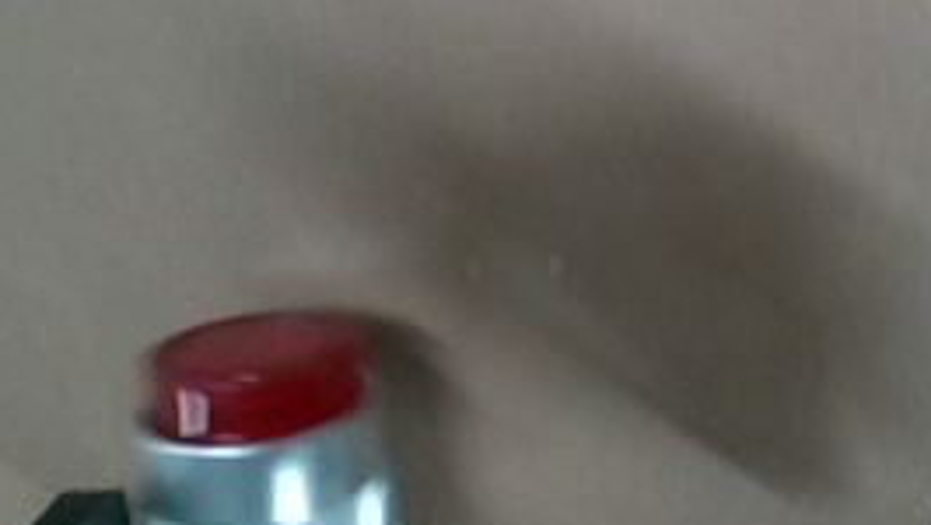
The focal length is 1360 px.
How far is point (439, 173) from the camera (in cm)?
16.4
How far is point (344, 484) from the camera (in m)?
0.143
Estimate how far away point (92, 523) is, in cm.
14.2
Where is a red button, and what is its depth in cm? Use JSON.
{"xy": [250, 376], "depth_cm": 14.2}
